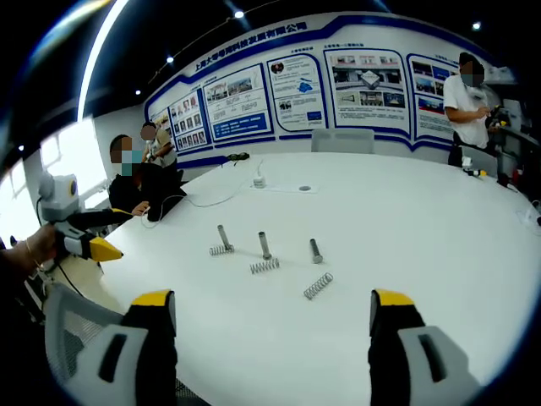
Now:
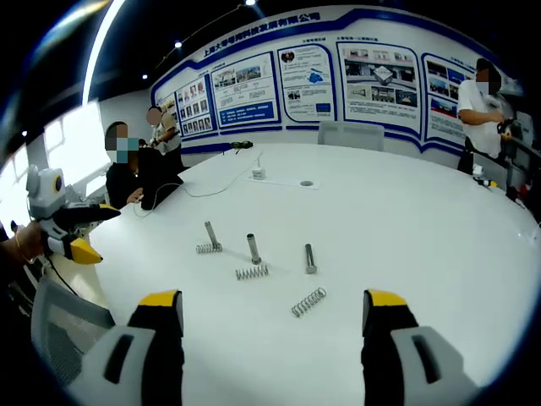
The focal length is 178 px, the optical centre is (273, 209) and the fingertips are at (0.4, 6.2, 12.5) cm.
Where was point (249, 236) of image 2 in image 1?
[261, 233]
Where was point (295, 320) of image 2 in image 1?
[306, 305]
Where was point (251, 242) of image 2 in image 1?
[262, 239]
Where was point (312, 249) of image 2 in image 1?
[316, 243]
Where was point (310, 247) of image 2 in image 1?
[315, 241]
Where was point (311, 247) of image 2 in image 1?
[315, 241]
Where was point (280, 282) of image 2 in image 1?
[290, 273]
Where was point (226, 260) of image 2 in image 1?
[239, 258]
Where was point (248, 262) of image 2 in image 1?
[260, 258]
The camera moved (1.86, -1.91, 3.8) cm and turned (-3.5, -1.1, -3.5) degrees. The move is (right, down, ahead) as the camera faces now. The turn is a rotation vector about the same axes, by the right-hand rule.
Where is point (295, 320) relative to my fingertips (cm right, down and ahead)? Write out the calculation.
Same point in image 1: (306, 305)
Lens distortion: too large to triangulate
Depth ≈ 19.8 cm
Right of the camera ≈ 2.8 cm
Down from the camera ≈ 14.4 cm
From the fingertips = (right, down, depth) - fingertips = (2.8, 14.4, 19.8) - (0.4, 6.2, 12.5) = (2.4, 8.2, 7.3) cm
Between the fingers? no
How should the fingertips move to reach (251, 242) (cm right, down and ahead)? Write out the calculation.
Same point in image 1: (262, 239)
Lens distortion: small
Without the rotation = (262, 239) rotated by (3.5, 1.1, 3.5) degrees = (264, 227)
Disparity in y = 227 - 242 = -15 px
Pixels from centre = 227 - 209 = 18 px
Depth = (focal length × move down - pixels from centre × move ahead) / disparity = (178 × (-1.91) - 18 × 3.8) / (-15) = (-339.98 - 68.4) / (-15) = -408.38 / (-15) = 27.2 cm
Right of the camera = (x - centre x) × depth / focal length = (251 - 273) × 27.2 / 178 = -3.4 cm
Down from the camera = (y - centre y) × depth / focal length = (242 - 209) × 27.2 / 178 = 5.0 cm
From the fingertips = (right, down, depth) - fingertips = (-3.4, 5.0, 27.2) - (0.4, 6.2, 12.5) = (-3.8, -1.2, 14.7) cm
Between the fingers? no
